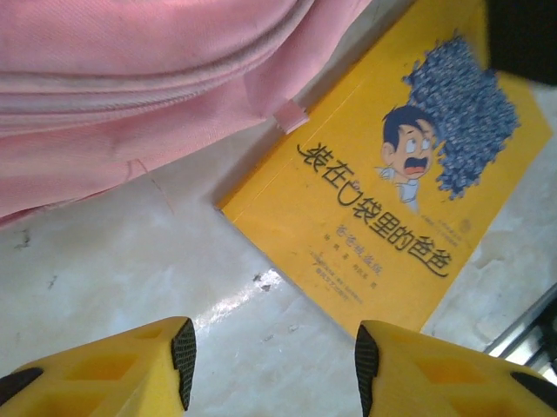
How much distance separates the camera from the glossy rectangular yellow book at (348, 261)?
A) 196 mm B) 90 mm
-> A)
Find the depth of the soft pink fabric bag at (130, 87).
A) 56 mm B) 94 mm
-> B)
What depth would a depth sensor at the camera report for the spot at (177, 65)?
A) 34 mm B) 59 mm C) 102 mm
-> C)
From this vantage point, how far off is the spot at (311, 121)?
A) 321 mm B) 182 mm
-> B)
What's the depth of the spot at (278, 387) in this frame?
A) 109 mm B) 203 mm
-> B)
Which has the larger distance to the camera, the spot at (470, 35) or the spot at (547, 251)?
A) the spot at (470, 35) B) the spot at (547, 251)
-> B)
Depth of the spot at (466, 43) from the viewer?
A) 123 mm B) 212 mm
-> B)
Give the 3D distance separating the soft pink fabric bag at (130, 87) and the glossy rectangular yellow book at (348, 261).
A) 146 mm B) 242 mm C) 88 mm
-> A)
